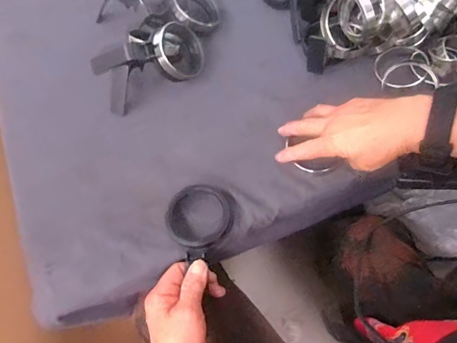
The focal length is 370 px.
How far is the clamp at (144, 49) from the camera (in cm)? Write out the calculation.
Edge pixels: (110, 99), (203, 48)
Real span ≈ 13.5 cm
Span in pixels = √((203 - 110)² + (99 - 48)²) = 106 px
Depth = focal length · real span / span in pixels = 370 · 13.5 / 106 = 47.1 cm
